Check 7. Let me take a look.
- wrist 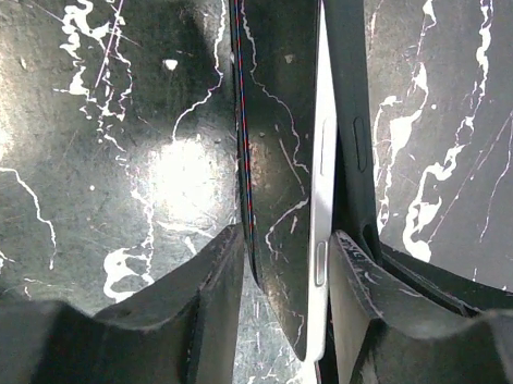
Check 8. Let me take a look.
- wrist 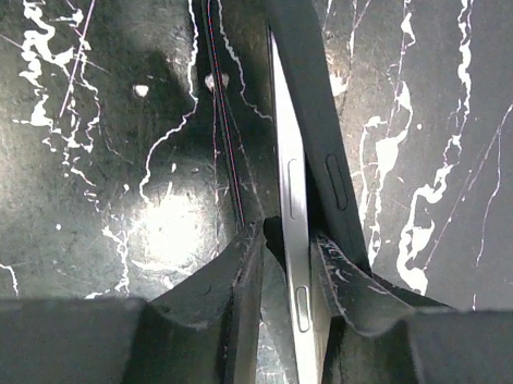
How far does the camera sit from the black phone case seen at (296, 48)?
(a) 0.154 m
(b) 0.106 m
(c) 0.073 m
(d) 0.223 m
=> (b) 0.106 m
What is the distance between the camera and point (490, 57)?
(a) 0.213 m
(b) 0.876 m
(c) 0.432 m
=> (a) 0.213 m
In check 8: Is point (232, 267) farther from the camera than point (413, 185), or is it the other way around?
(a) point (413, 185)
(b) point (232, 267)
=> (a) point (413, 185)
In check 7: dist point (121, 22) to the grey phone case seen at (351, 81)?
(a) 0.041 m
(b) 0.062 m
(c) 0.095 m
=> (c) 0.095 m
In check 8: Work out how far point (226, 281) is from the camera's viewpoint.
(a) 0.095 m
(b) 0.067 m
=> (a) 0.095 m
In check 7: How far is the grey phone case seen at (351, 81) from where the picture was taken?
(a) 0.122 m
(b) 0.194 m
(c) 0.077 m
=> (a) 0.122 m
